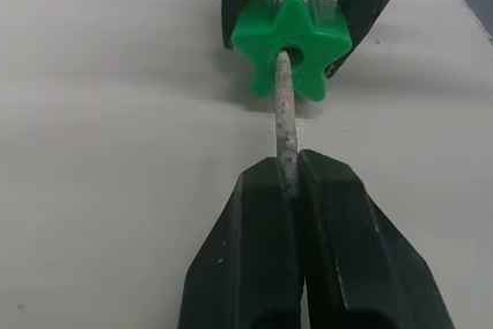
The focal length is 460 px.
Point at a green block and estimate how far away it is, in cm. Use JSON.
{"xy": [291, 22], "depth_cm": 12.0}
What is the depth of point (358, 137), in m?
0.14
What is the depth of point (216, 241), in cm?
7.2
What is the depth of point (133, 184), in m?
0.12
